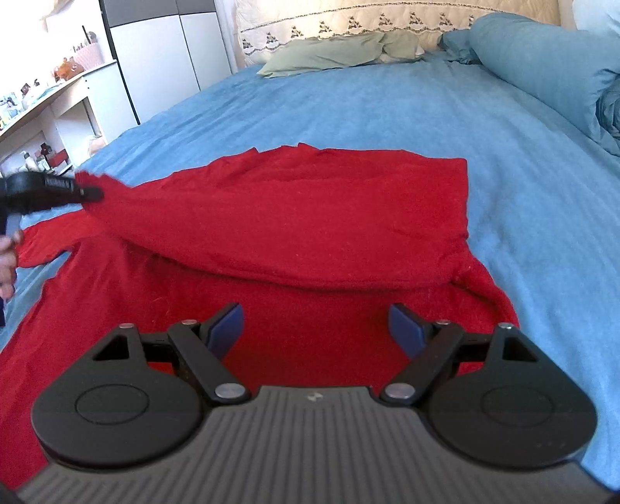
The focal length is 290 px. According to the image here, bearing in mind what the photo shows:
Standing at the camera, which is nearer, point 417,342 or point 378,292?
point 417,342

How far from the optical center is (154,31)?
980mm

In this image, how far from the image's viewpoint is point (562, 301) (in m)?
0.165

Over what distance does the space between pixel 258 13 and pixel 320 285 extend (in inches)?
69.79

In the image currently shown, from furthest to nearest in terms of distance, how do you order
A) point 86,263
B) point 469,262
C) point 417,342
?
point 86,263 > point 469,262 > point 417,342

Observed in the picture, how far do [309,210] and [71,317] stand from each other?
0.263 meters

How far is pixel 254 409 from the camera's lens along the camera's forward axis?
5.4cm

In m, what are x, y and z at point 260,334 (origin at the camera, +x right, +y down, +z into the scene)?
(-0.036, 0.056, 0.184)

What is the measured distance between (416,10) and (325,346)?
167.6 centimetres

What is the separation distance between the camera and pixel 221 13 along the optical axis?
134.1cm

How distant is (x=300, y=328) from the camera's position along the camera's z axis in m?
0.182

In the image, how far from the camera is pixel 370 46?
0.968 metres

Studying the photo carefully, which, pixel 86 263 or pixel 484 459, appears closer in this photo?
pixel 484 459

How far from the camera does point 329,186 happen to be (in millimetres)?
260

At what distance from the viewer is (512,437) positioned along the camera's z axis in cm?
3.8

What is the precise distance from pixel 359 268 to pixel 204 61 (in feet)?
6.074

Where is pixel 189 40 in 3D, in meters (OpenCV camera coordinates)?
(-0.745, -1.237, 1.251)

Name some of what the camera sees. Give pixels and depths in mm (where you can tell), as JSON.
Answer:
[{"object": "blue bedsheet", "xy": [388, 111]}, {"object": "rolled blue duvet", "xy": [543, 74]}, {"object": "red knit garment", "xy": [295, 217], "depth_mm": 233}]
